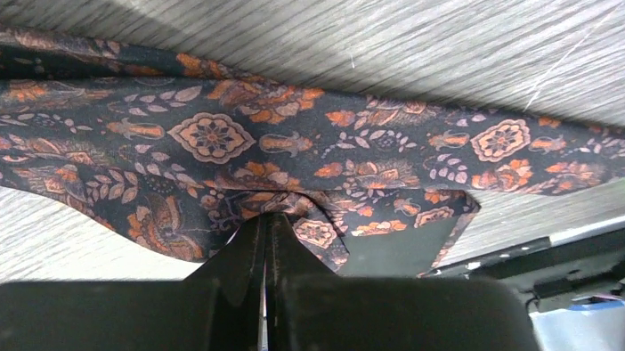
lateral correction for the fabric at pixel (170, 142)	left 1.0 inches
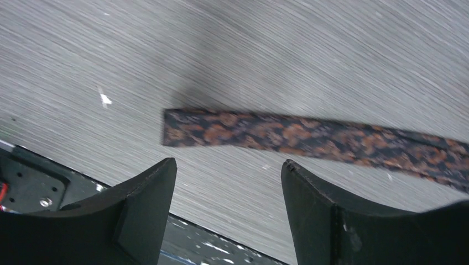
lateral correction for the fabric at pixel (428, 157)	right 8.9 inches
